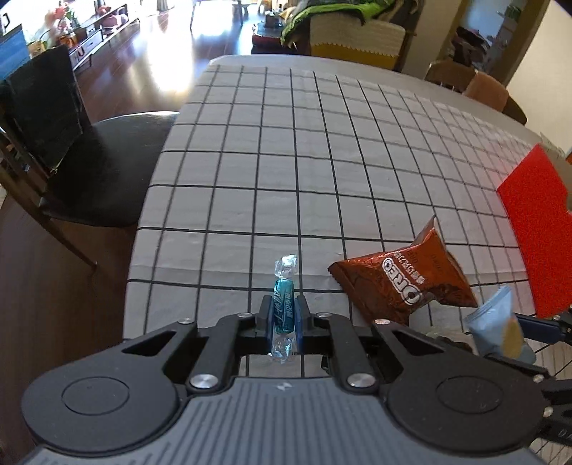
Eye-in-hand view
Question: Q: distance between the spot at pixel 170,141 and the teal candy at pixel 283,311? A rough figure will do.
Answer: My estimate is 23 cm.

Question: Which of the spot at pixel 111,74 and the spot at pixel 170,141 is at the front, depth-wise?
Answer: The spot at pixel 170,141, I think.

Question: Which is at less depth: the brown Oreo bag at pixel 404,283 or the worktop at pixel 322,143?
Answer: The brown Oreo bag is the nearer one.

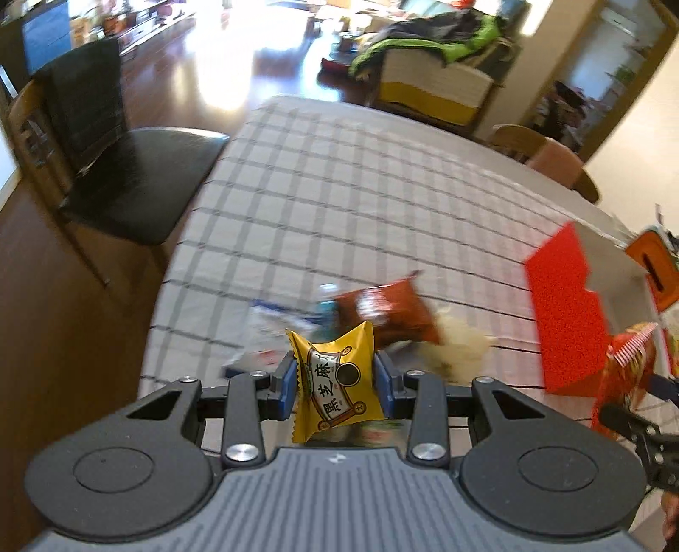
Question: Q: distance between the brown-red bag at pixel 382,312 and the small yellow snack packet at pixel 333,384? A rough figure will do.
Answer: My estimate is 12 cm.

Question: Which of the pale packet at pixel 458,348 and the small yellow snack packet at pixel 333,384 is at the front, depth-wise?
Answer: The small yellow snack packet, I think.

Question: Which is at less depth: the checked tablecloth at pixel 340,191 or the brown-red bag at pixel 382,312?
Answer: The brown-red bag is the nearer one.

